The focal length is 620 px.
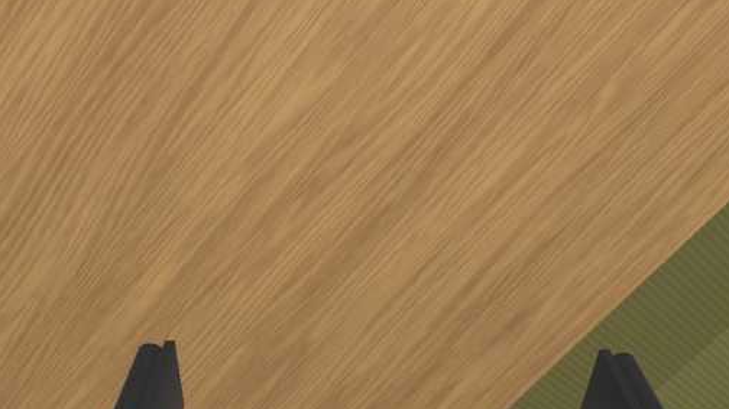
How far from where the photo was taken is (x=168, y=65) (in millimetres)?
301

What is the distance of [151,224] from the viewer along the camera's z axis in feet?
1.08

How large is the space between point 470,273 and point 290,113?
0.15 meters

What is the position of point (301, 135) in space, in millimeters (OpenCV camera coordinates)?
(-33, -37, 325)

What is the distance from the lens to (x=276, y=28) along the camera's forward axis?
11.94 inches

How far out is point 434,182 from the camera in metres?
0.35

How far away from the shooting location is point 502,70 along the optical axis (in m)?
0.33

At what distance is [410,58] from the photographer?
1.048 ft

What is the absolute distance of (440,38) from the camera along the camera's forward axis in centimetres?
31.8

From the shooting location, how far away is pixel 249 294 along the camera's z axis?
35.6 cm

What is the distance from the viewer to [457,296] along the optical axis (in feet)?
1.24

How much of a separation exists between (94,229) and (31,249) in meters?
0.04

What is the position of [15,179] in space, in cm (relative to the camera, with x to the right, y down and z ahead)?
(-17.9, -1.3, 31.0)

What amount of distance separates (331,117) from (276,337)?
0.456ft

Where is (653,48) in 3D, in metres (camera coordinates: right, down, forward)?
(0.154, -0.084, 0.338)
